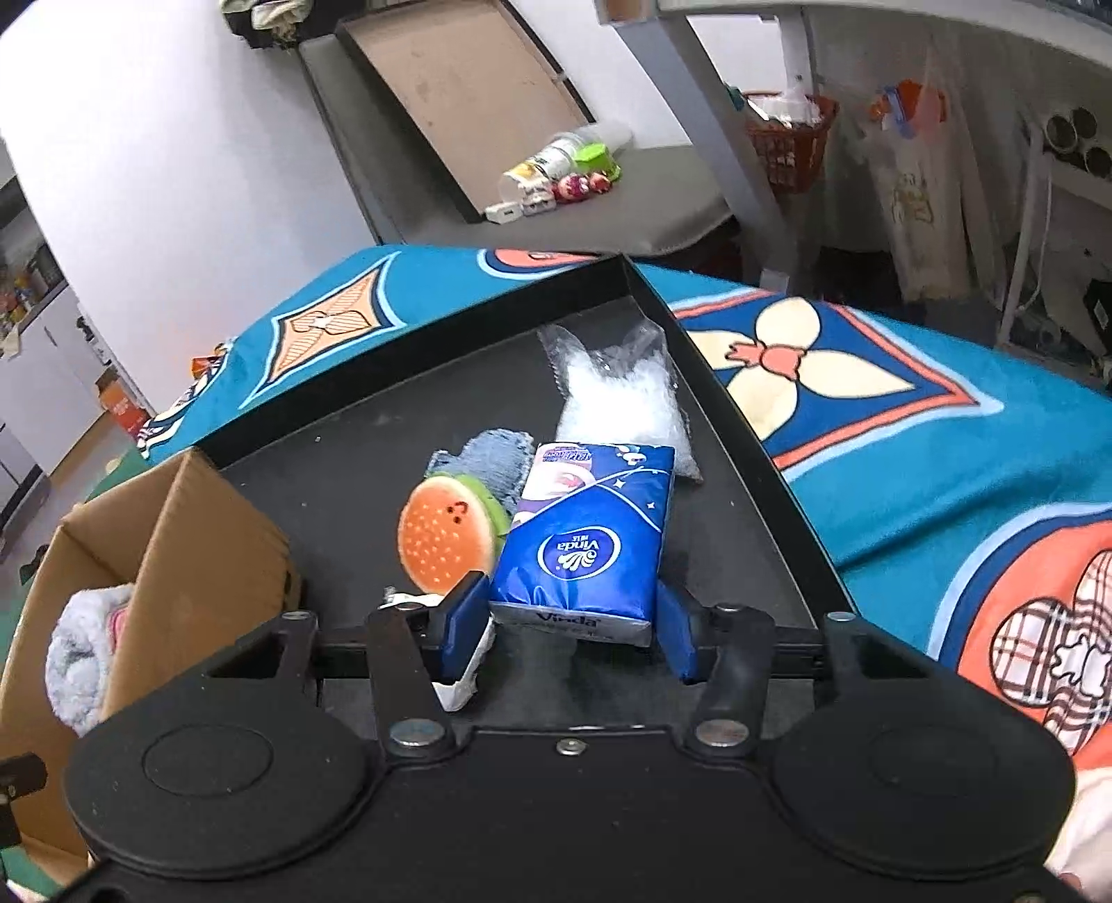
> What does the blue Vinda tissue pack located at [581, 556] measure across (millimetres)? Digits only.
42
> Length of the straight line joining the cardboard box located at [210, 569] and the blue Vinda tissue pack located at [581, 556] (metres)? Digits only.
0.159
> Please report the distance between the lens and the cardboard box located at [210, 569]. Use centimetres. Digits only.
17.4
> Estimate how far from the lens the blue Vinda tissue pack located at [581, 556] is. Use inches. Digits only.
5.3
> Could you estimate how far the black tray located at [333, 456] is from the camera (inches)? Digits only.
12.7
